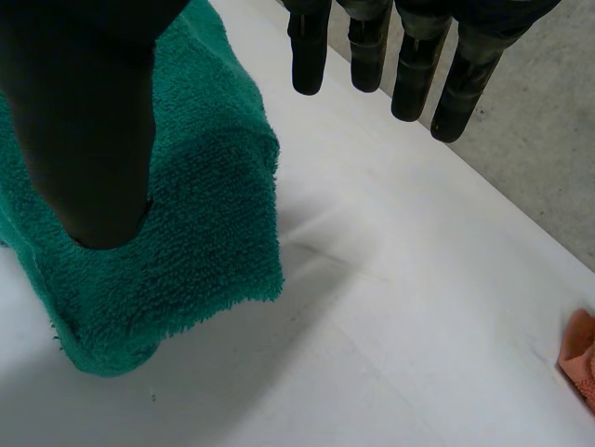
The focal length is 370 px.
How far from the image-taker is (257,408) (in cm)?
15.4

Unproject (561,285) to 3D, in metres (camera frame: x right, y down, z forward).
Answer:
(0.334, 0.081, 0.454)

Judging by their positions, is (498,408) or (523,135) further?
(523,135)

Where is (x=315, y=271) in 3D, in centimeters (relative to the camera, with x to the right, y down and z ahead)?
(1.3, 3.2, 23.2)

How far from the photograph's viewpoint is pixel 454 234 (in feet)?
1.262

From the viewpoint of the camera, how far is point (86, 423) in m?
0.122

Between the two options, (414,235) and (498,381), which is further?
(414,235)

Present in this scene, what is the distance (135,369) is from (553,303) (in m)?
0.431

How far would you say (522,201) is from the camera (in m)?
0.619

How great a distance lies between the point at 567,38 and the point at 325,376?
61.8cm

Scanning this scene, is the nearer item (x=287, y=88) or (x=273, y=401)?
(x=273, y=401)

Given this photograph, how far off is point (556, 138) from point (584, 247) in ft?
0.601

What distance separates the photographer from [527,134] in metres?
0.587

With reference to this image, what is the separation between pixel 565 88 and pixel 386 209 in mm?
425

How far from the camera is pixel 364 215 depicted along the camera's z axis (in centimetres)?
31.1

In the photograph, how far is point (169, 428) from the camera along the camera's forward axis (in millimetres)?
133

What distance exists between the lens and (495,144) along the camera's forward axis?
617 millimetres

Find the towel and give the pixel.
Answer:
[209, 214]
